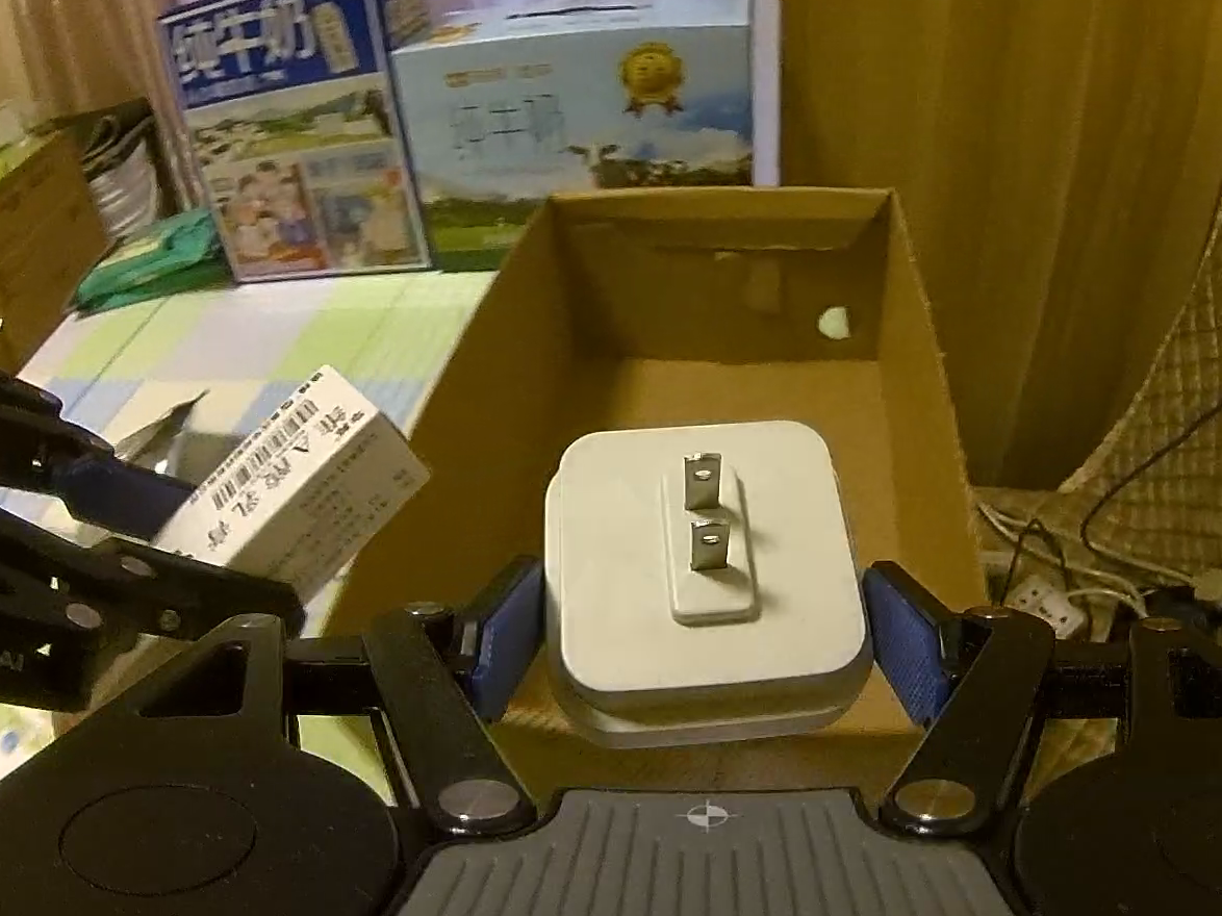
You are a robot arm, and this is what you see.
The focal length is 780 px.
versus the white plug adapter at (x=705, y=610), the cardboard box at (x=578, y=93) in camera depth: farther
Along the image's vertical axis, the white plug adapter at (x=705, y=610) is displaced from the cardboard box at (x=578, y=93) in this direction: down.
